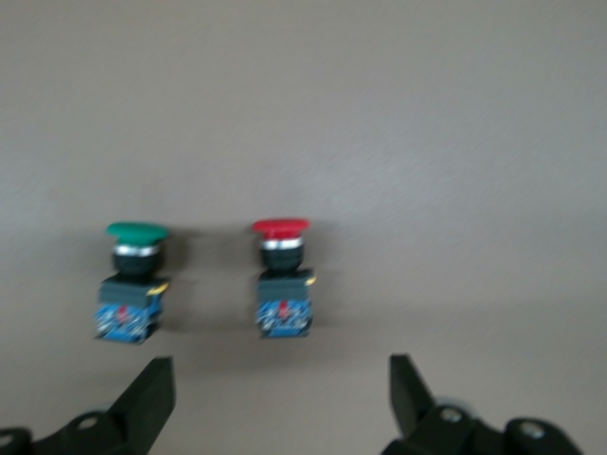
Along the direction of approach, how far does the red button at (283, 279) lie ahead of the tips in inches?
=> ~3.5 inches
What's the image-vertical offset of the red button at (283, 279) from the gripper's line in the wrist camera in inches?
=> 0.6 inches up
